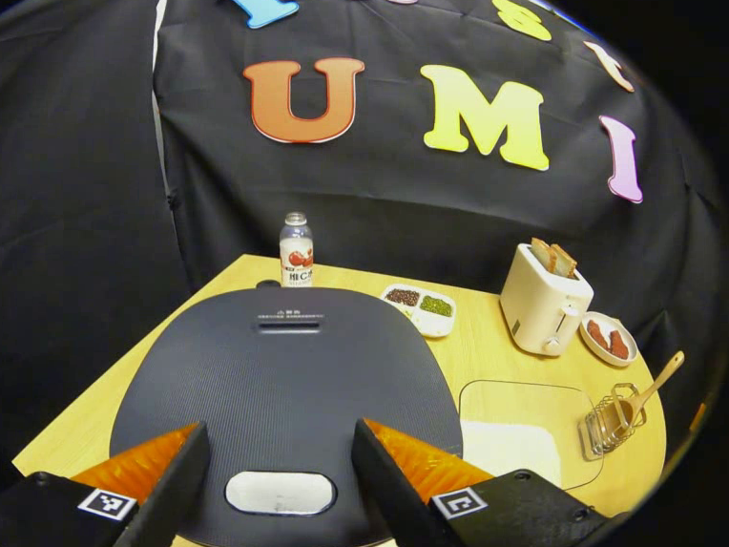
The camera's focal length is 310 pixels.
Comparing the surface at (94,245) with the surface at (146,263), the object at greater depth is the surface at (146,263).
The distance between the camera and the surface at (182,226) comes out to 808 millimetres.
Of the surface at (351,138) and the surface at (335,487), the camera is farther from the surface at (351,138).
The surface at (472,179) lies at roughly 651 millimetres from the camera.
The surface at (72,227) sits 481 millimetres from the camera.
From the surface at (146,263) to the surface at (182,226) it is 175 millimetres.
